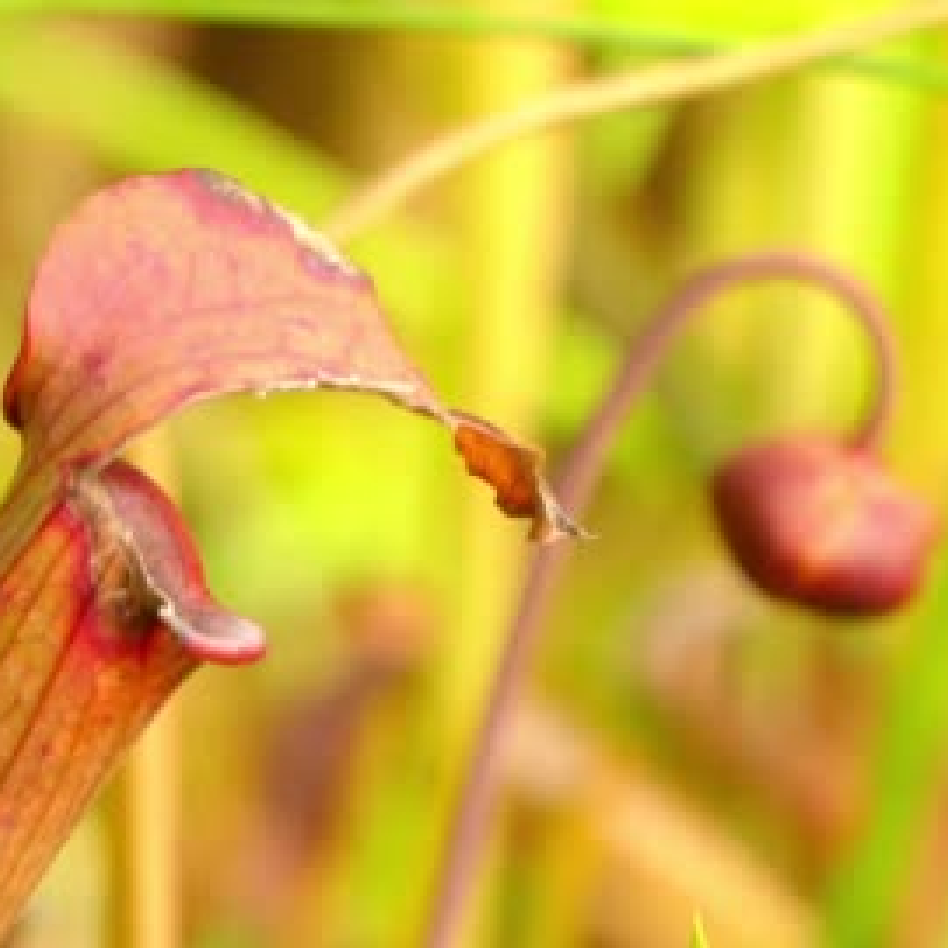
lens-to-brown seed pod seen at <823, 526> distance: 406mm
the brown seed pod seen at <823, 526> est. width: 19mm
